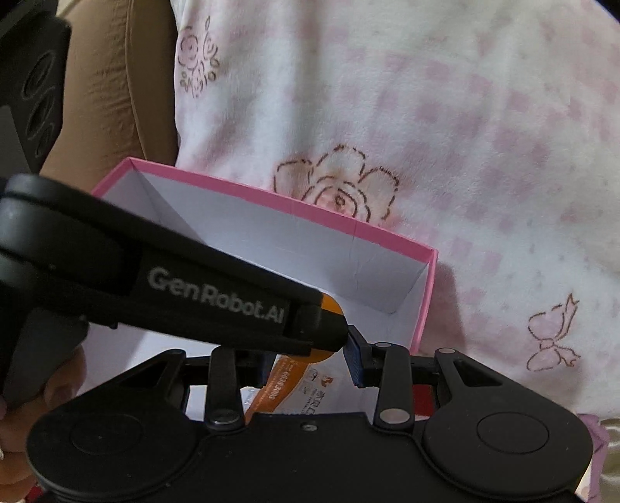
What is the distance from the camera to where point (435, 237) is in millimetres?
204

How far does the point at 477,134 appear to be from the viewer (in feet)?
0.511

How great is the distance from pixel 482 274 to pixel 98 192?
0.339 m

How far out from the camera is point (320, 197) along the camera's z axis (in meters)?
0.227

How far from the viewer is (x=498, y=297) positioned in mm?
192

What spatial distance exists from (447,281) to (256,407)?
17.3 centimetres

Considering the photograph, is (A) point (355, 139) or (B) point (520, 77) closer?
(B) point (520, 77)

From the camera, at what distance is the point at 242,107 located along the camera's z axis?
212 mm

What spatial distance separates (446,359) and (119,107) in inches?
13.93

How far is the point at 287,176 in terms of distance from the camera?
8.90 inches

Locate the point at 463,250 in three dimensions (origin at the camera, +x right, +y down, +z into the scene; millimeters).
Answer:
(118, -14, 195)

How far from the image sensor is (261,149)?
0.746 feet

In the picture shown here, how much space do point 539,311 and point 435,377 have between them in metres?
0.172

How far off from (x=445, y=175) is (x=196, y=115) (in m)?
0.235

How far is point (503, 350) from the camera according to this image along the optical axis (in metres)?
0.212

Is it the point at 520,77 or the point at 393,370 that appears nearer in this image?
the point at 393,370

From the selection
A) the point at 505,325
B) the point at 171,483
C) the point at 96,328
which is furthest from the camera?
the point at 96,328

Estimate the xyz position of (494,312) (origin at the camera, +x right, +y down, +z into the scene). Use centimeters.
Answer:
(15.4, 3.7, 20.0)

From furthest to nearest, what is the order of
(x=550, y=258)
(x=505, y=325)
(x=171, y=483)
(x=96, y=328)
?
(x=96, y=328) → (x=505, y=325) → (x=550, y=258) → (x=171, y=483)

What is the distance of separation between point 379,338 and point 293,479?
0.693ft

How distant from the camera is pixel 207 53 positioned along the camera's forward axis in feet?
0.627

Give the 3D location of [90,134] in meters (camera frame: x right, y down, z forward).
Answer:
(-0.254, -0.157, 0.239)

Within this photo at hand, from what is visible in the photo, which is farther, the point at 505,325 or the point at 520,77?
the point at 505,325
